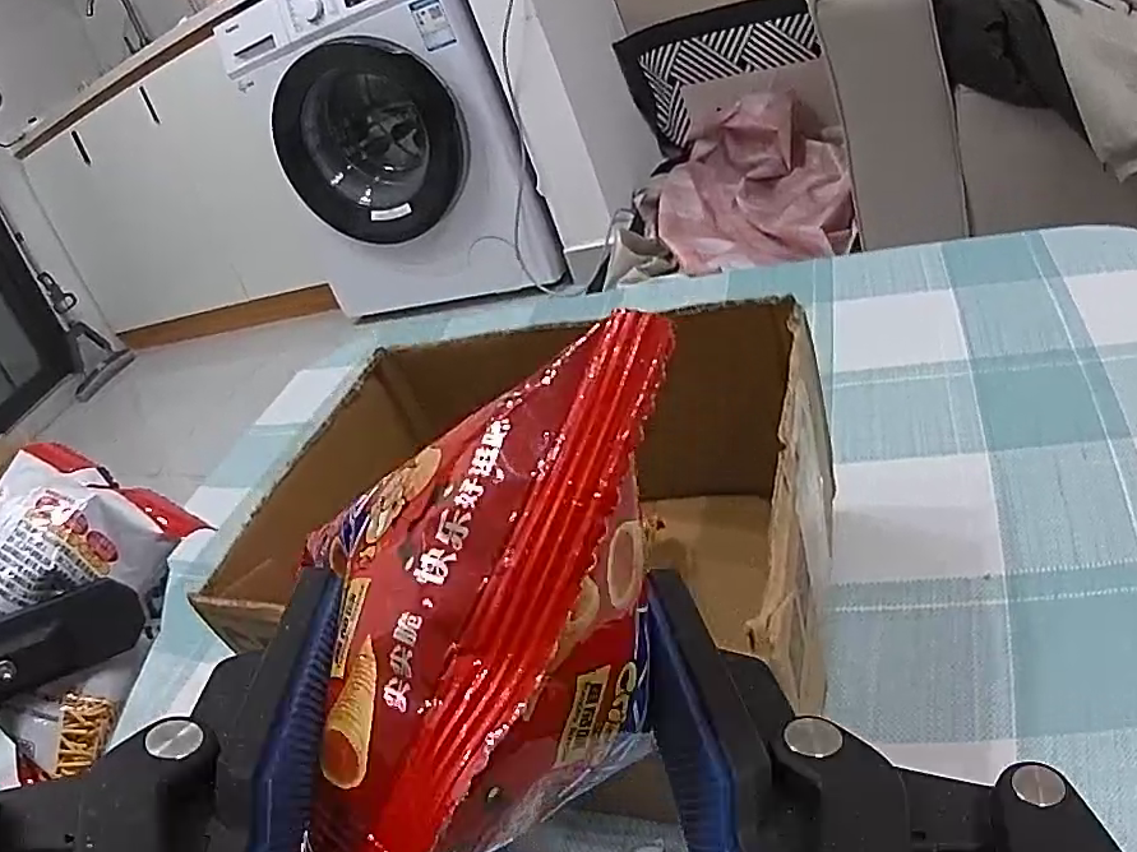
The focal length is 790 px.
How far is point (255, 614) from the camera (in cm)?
26.9
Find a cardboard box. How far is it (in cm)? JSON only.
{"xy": [733, 463], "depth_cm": 37.2}
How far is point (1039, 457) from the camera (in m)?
0.324
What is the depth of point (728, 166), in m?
2.001
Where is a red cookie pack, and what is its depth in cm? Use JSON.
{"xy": [485, 694], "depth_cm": 8.9}
